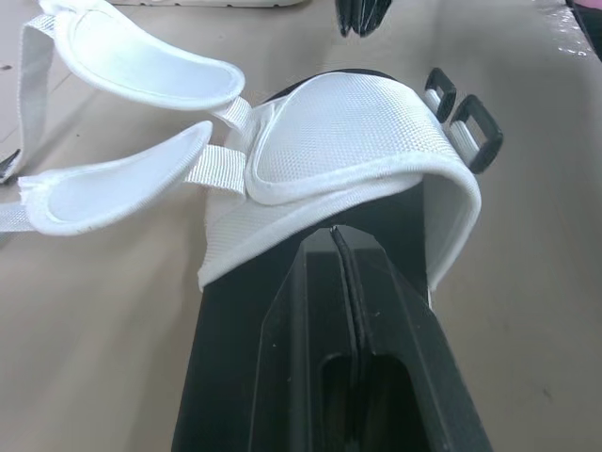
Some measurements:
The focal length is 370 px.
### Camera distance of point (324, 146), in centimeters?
12.5cm.

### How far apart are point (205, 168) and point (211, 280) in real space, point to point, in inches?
1.6in.

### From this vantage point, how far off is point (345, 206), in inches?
4.4in.

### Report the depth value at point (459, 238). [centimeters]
12.3cm.

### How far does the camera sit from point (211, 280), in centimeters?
12.8cm.

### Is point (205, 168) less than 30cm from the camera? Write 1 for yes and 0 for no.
1

